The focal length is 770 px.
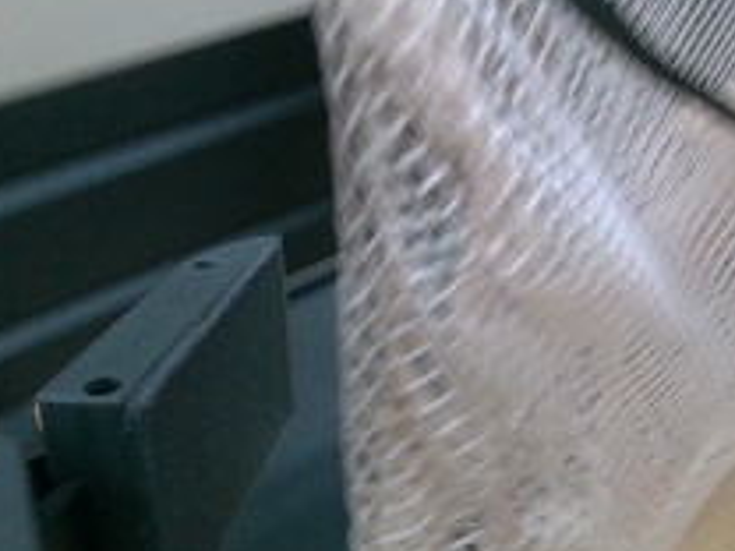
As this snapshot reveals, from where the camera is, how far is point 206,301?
0.08m

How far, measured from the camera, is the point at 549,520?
20.7 centimetres

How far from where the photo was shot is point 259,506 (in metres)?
0.34

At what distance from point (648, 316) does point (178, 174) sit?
0.12 m

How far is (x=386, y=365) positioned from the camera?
0.17 meters

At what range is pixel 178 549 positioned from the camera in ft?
0.24

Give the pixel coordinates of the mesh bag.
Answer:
(598,234)

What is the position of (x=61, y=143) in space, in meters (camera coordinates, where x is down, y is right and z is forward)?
(-0.026, -0.057, 0.156)

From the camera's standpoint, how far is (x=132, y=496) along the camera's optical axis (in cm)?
7.0

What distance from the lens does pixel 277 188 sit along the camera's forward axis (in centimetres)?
18.2

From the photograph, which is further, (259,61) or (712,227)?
(712,227)

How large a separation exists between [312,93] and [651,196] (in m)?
0.09

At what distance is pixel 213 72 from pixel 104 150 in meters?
0.03

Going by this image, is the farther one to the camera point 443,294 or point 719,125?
point 719,125

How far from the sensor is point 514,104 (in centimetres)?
15.5

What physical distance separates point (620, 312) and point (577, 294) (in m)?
0.02

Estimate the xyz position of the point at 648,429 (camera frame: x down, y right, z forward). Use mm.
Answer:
(45, 82, 217)

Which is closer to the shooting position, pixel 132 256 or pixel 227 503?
pixel 227 503
